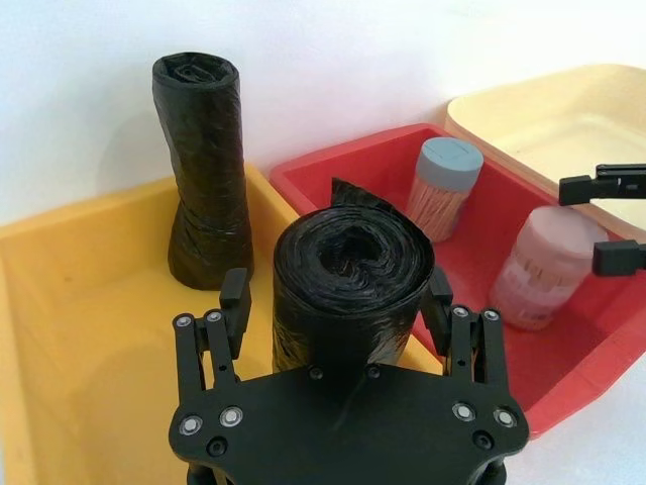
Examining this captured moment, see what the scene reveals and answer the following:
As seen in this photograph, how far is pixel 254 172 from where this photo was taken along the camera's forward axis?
318mm

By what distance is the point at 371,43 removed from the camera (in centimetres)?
32.2

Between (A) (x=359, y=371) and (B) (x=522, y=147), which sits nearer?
(A) (x=359, y=371)

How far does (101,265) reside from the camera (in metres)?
0.286

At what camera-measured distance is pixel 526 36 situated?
430 millimetres

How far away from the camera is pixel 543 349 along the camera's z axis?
0.292 metres

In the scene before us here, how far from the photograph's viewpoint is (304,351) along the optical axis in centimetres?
13.8

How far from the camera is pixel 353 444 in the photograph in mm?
107

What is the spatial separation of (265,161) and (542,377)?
262 mm

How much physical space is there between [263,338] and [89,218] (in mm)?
143

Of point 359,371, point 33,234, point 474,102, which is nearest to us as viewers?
point 359,371

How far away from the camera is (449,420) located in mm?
112

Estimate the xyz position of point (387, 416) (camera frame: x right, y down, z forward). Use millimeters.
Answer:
(19, 50, 114)

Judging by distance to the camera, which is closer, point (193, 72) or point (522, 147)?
point (193, 72)

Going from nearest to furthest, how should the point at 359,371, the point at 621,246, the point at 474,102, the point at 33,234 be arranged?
the point at 359,371 < the point at 621,246 < the point at 33,234 < the point at 474,102

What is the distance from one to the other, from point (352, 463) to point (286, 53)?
265 mm

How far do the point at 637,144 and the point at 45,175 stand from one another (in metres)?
0.668

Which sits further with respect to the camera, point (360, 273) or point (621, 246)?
point (621, 246)

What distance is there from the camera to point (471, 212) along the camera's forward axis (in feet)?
1.181

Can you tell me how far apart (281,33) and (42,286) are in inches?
9.26

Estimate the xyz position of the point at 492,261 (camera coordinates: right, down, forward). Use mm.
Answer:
(149, 15, 348)

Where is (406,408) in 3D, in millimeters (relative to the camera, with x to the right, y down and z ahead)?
(25, 48, 116)

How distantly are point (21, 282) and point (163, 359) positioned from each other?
98 millimetres
